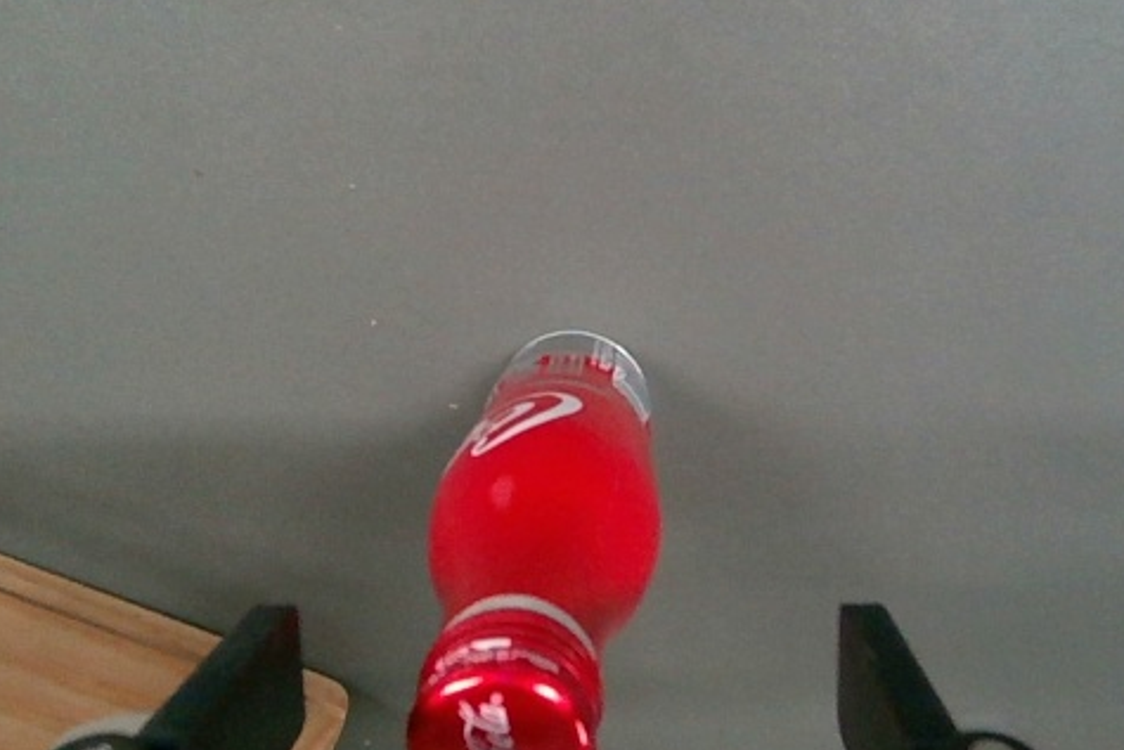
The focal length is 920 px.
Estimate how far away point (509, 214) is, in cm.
30.1
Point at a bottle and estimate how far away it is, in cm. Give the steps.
Location: (545, 509)
Endpoints: (432, 567), (641, 593)
Apparent size = sqrt((641 - 432)**2 + (593 - 567)**2) = 211 px
Real size ~ 4.3 cm
Depth = focal length * real size / apparent size = 920 * 4.3 / 211 = 18.7 cm
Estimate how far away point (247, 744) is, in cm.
12.0
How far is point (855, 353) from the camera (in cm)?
31.1
